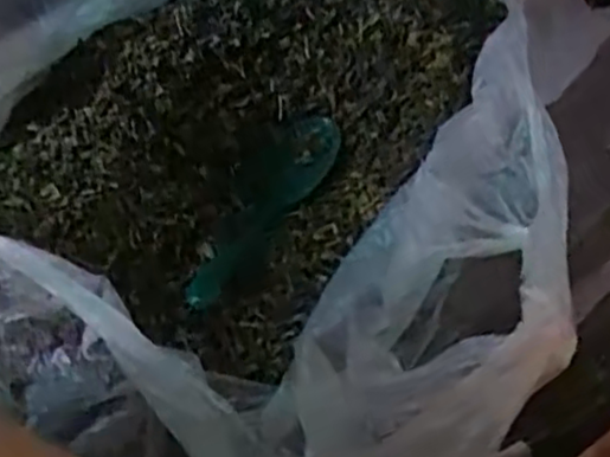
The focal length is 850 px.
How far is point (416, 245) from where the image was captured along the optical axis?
1.013 ft

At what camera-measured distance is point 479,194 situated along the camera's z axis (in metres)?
0.313

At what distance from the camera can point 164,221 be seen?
1.254 ft

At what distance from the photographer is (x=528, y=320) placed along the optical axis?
240 millimetres

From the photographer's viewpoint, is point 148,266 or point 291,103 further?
point 291,103

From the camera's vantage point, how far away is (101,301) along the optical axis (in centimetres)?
33.6

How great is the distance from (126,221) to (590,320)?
0.210 meters

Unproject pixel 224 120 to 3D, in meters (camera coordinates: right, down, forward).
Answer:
(-0.043, -0.058, 0.447)

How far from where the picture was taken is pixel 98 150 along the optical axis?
0.396 meters

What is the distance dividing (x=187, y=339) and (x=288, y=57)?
18.0cm

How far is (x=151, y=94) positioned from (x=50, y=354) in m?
0.146

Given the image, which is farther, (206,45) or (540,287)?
(206,45)

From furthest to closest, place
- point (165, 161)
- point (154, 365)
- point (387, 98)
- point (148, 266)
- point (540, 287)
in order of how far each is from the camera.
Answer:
1. point (387, 98)
2. point (165, 161)
3. point (148, 266)
4. point (154, 365)
5. point (540, 287)

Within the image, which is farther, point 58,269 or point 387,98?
point 387,98

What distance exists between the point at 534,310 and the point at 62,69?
1.003 feet

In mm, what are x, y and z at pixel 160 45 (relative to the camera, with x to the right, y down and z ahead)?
(-77, -98, 447)

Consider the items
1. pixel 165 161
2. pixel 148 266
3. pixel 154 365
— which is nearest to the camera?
pixel 154 365

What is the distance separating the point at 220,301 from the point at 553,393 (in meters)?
0.151

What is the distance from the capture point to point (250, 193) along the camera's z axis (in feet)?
1.394

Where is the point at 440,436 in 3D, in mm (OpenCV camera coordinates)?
(40, 62, 257)

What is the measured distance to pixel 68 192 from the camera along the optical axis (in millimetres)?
384

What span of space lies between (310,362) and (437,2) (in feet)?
0.741

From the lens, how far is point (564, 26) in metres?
0.420
